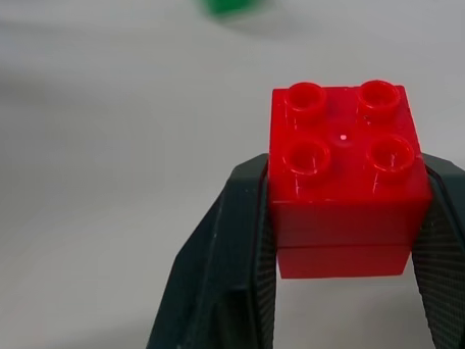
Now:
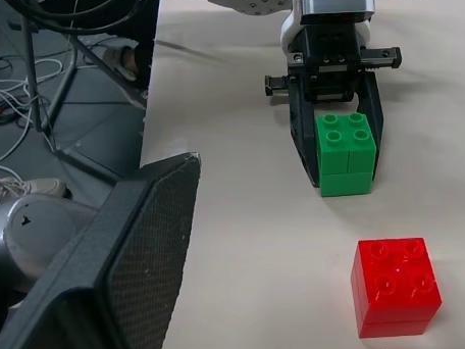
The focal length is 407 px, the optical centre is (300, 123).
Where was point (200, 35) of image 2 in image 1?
out of view
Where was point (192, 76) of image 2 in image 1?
out of view
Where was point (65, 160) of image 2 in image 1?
out of view
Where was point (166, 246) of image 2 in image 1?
on the gripper
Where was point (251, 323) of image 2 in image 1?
out of view
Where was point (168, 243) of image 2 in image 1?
on the gripper
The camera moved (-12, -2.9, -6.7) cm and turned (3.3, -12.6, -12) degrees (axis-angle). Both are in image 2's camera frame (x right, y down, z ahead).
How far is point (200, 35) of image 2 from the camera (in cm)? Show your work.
In image 1: out of view, so can't triangulate
Estimated depth ≈ 36.3 cm
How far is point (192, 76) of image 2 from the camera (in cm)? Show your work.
In image 1: out of view, so can't triangulate
Estimated depth ≈ 32.0 cm
